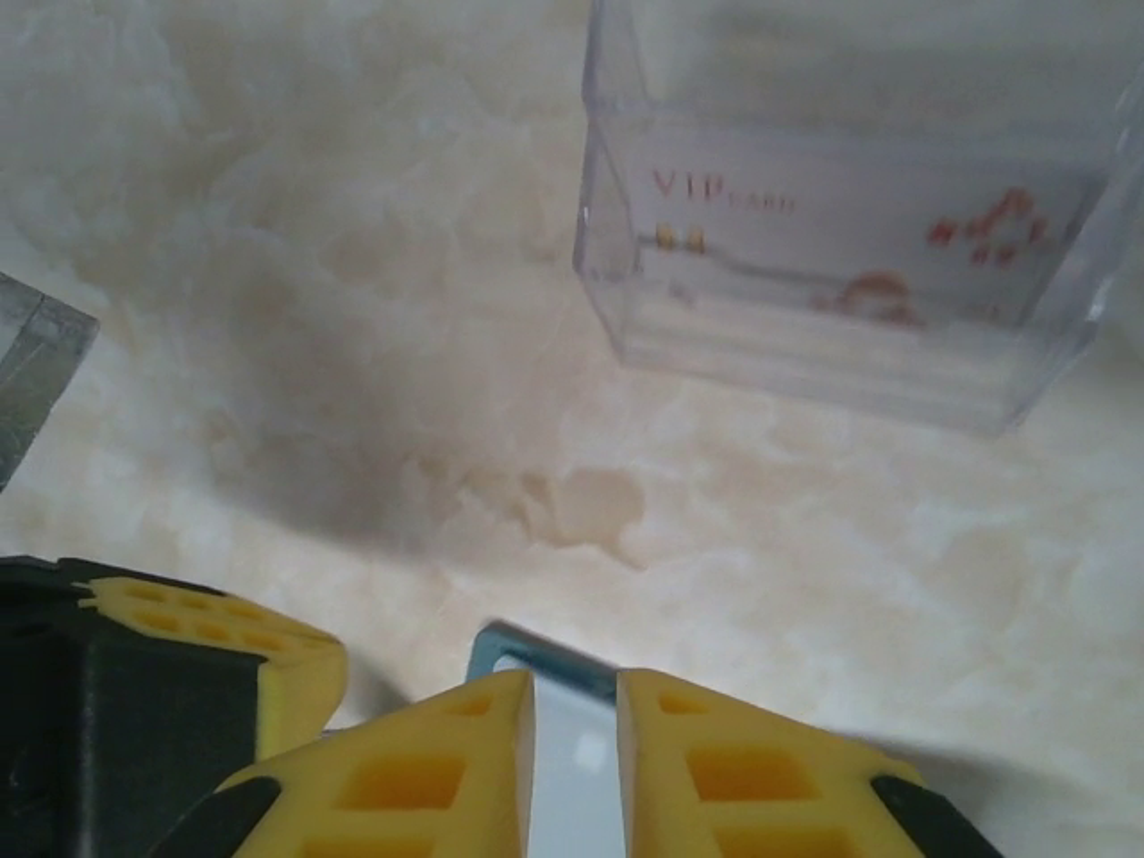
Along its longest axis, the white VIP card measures 3 inches.
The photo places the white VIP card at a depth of 6 inches.
